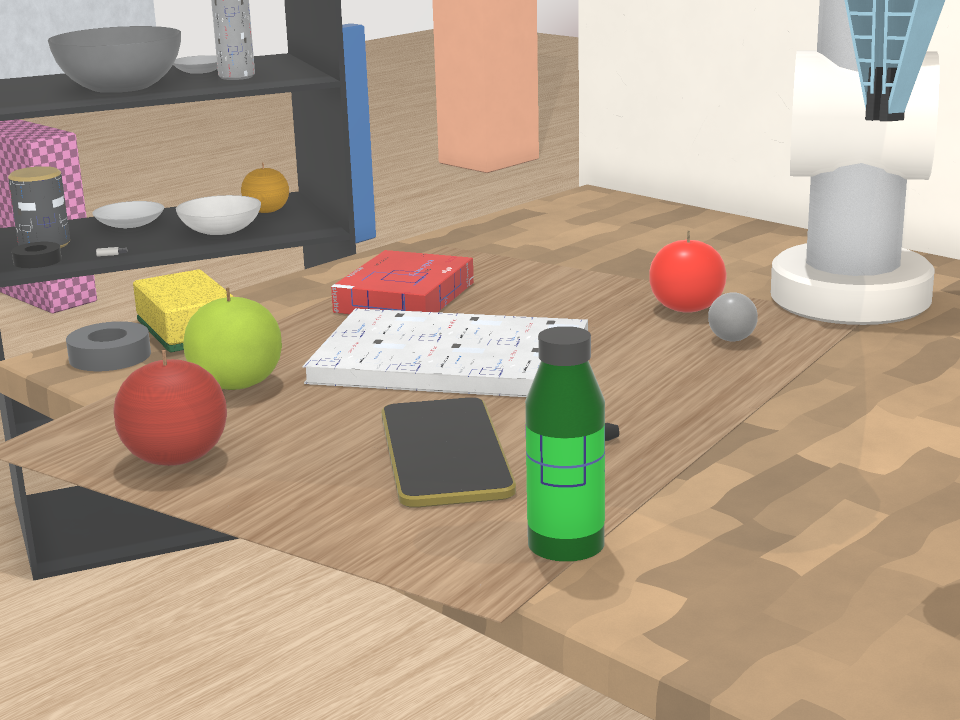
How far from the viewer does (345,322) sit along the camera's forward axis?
3.991ft

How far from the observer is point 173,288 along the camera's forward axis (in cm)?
124.4

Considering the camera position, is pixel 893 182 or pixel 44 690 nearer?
pixel 893 182

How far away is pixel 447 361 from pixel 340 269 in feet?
1.03

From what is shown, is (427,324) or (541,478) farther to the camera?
(427,324)

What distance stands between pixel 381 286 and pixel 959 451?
51.5cm

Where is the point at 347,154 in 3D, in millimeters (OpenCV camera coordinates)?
(-191, -297, 2106)

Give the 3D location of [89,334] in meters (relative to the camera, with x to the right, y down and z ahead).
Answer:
(-0.321, -0.021, 1.198)

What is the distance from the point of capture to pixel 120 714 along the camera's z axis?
181.7 cm

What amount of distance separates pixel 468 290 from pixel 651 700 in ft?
2.08

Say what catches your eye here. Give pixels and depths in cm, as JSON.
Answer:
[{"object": "box", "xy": [403, 283], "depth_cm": 127.6}]

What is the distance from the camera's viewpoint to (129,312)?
3263mm

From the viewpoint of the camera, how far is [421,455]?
3.220 feet

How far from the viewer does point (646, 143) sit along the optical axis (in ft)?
5.28

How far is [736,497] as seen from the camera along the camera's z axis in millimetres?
930

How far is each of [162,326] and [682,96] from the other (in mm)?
645

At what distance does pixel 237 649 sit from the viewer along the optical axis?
6.396 ft

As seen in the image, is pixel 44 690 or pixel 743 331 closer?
pixel 743 331
